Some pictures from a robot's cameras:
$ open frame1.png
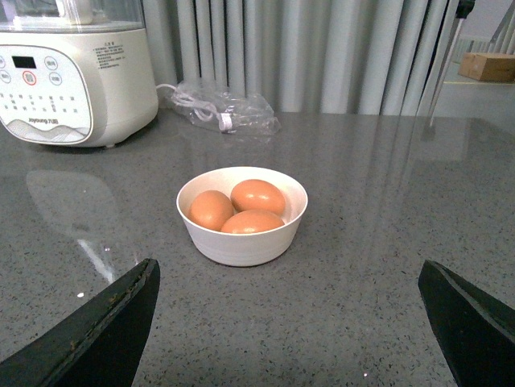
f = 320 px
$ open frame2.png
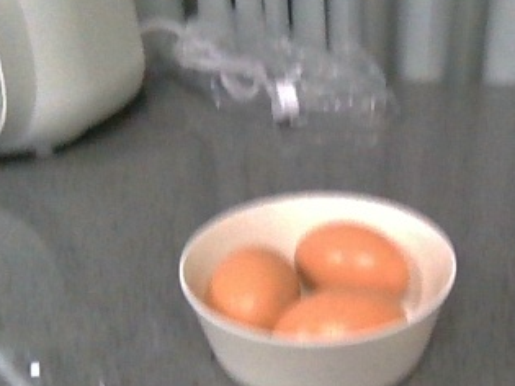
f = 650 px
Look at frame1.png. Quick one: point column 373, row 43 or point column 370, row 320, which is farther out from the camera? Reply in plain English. Point column 373, row 43 is further away.
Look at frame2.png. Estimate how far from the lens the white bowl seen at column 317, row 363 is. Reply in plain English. About 239 millimeters from the camera.
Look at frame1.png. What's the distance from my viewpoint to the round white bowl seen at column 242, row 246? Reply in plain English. 256 millimeters from the camera.
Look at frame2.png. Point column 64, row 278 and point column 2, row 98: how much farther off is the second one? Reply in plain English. By about 104 millimeters.
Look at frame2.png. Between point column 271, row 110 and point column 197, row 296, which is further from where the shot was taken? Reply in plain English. Point column 271, row 110 is farther.
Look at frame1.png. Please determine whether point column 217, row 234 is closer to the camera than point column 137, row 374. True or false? False.
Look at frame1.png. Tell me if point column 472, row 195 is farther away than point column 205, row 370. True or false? True.
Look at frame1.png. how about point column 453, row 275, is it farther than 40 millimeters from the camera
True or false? True.
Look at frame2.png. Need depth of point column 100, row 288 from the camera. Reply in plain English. Somewhere near 361 millimeters.
